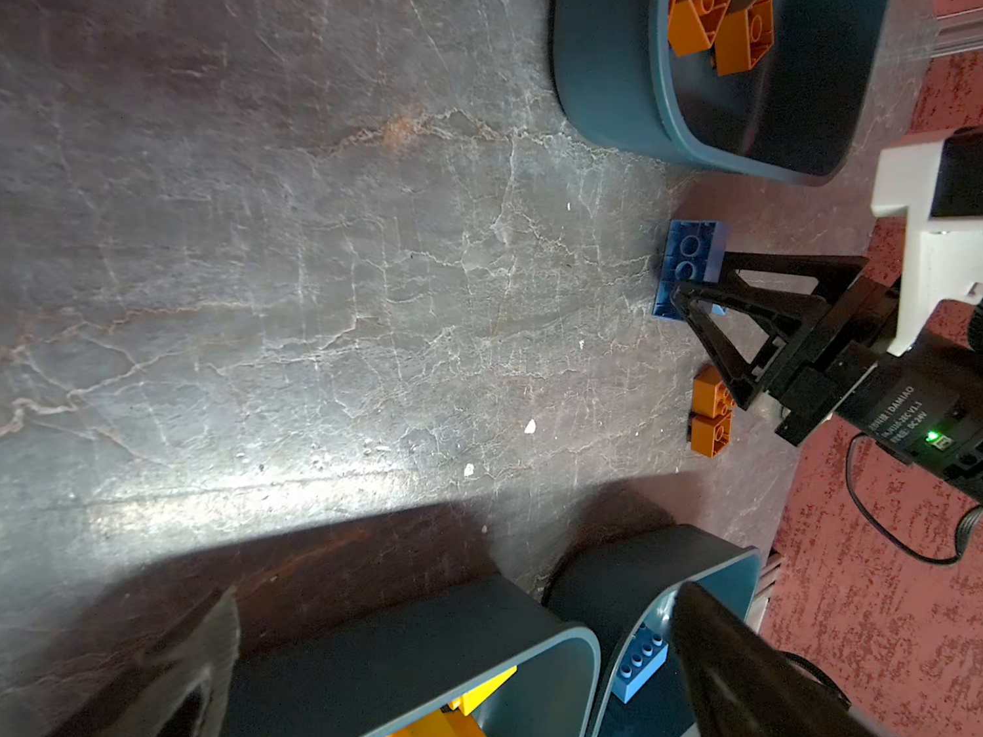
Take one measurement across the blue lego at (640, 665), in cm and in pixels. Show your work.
Physical size ≈ 6.4 cm
Edges: (621, 700), (657, 634)
Size in the image = √((657 − 621)² + (700 − 634)²) = 75 px
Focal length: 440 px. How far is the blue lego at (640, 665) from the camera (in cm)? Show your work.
Depth = focal length × physical size / size in the image = 440 × 6.4 / 75 = 37.5 cm
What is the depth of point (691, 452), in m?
0.417
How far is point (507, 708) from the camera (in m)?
0.295
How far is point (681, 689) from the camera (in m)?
0.423
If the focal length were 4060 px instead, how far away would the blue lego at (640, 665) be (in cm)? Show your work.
Depth = focal length × physical size / size in the image = 4060 × 6.4 / 75 = 346.5 cm
